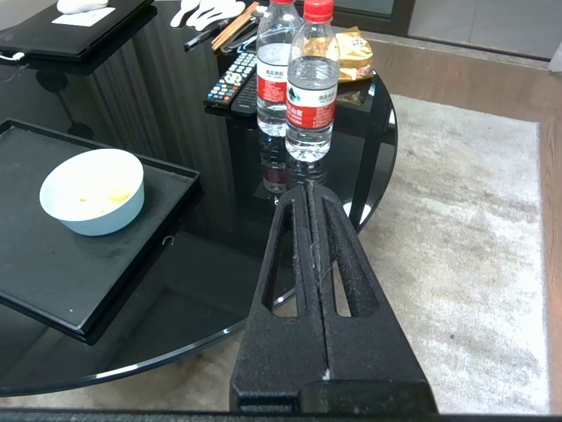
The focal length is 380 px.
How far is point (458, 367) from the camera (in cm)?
80.4
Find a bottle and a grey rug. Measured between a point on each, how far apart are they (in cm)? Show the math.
Bottle: at (313, 56), depth ≈ 44.2 cm
Grey rug: at (451, 236), depth ≈ 103.9 cm
Difference in the image plane ≈ 50.4 cm
Depth difference = 103.9 - 44.2 = 59.7 cm
Distance = √(difference in the image plane² + depth difference²) = √(50.4² + 59.7²) = 78.1 cm
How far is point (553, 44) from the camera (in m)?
1.73
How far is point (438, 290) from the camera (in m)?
0.93
